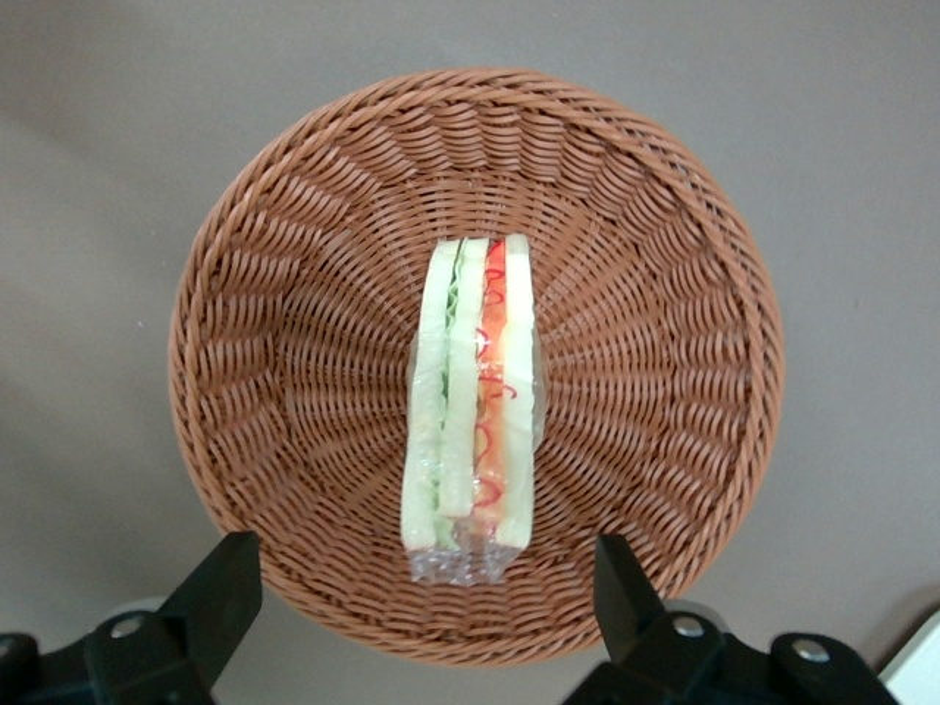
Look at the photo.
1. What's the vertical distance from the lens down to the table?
The camera is at 31.9 cm.
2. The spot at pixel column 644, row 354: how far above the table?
Its height is 1.6 cm.
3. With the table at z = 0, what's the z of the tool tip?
I'd estimate 16.8 cm.
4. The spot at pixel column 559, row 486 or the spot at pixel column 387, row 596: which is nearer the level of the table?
The spot at pixel column 559, row 486 is lower.
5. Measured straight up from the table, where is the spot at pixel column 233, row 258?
It's 4.6 cm up.
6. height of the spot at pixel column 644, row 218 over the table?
It's 3.1 cm up.
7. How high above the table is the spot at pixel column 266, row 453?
Its height is 2.7 cm.
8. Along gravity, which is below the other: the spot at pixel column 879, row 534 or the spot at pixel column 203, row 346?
The spot at pixel column 879, row 534 is lower.
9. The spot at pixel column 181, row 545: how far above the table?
Its height is 0.0 cm.
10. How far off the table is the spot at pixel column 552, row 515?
It's 1.5 cm up.
